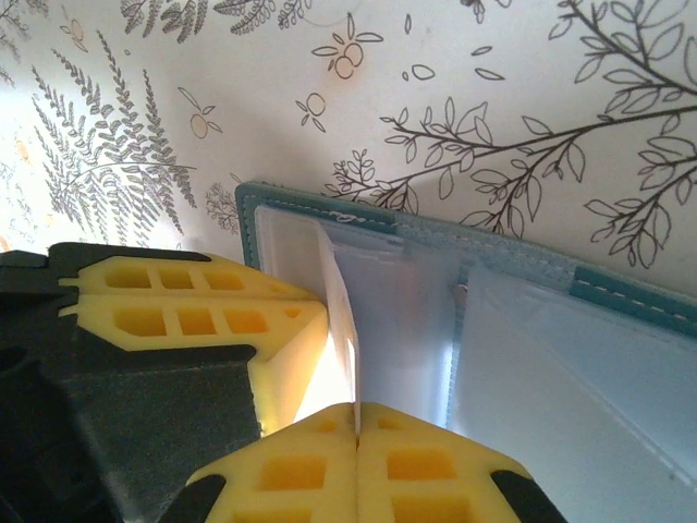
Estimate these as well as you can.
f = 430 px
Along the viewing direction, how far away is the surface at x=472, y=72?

8.2 centimeters

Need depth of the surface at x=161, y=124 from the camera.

15.2 centimeters

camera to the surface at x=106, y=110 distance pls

17.2 centimeters

